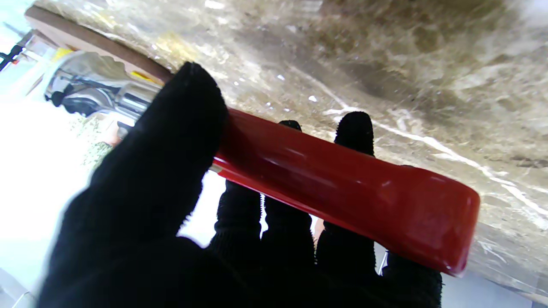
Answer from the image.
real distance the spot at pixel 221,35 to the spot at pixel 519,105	15 centimeters
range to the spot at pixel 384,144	17 centimeters
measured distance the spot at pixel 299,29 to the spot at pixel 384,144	10 centimeters
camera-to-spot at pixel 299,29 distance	11 centimeters
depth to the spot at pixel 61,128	80 centimeters
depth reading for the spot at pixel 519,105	9 centimeters
